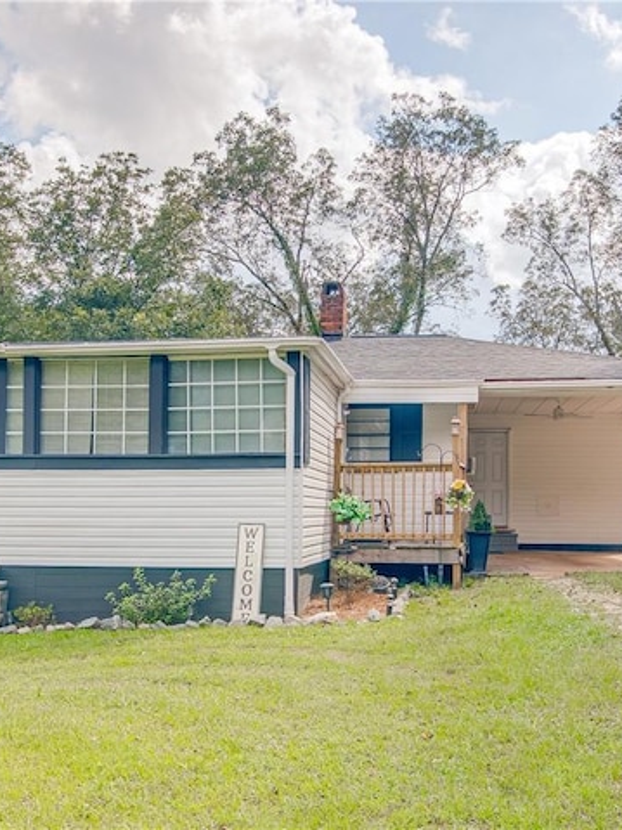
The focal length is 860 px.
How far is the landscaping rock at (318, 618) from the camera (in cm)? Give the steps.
Edge pixels: (303, 620), (338, 619)
Real size ≈ 33.2 cm
Size in pixels = √((338 - 303)² + (620 - 619)²) = 35 px
Distance = focal length × real size / size in pixels = 860 × 33.2 / 35 = 815.8 cm
